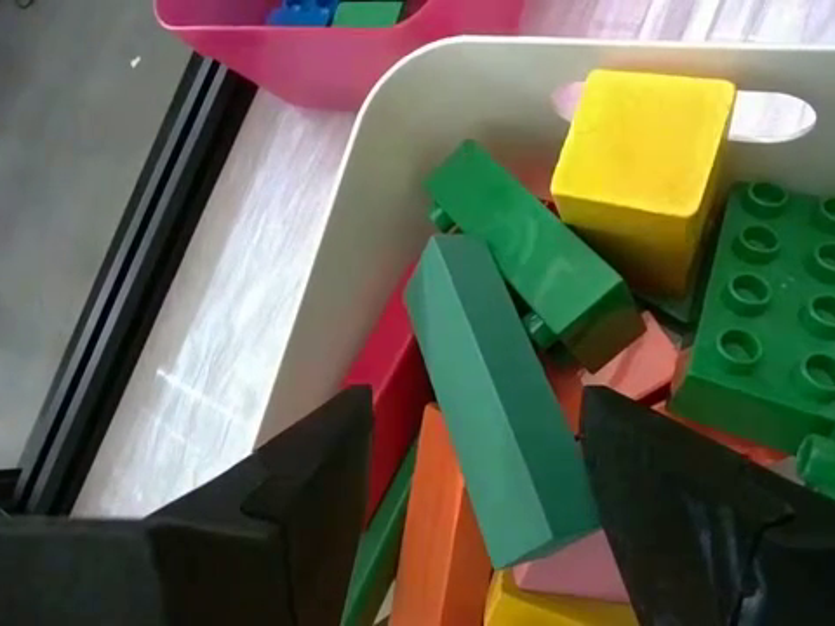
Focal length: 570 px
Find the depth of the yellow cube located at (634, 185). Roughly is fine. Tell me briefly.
I'd say 11 centimeters.

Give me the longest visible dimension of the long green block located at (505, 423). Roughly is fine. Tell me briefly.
7 centimeters.

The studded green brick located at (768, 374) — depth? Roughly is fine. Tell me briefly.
Roughly 12 centimeters from the viewpoint.

